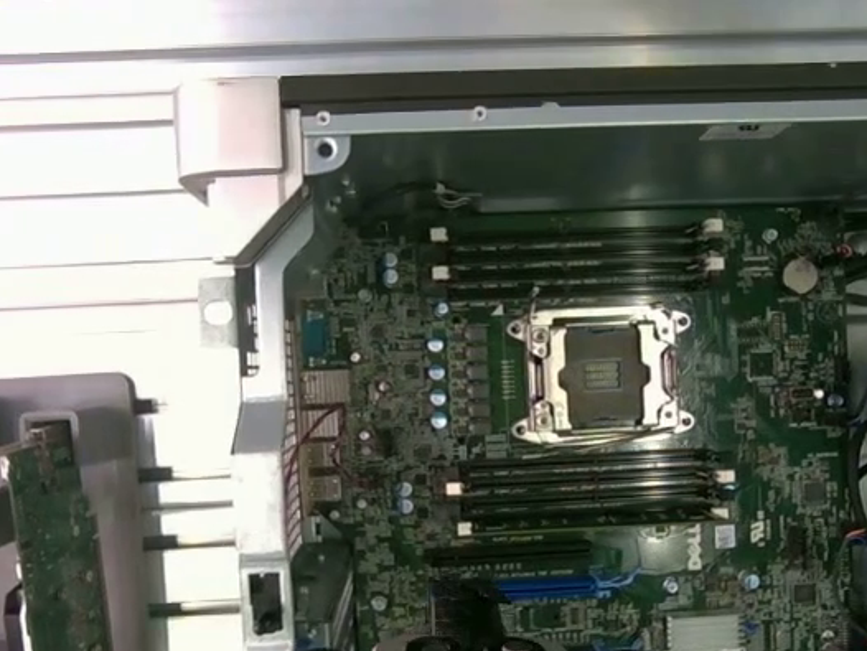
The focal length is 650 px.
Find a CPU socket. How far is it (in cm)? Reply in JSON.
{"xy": [602, 368], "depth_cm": 35.7}
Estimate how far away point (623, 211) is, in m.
0.352
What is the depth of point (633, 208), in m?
0.351
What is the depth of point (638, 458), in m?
0.359
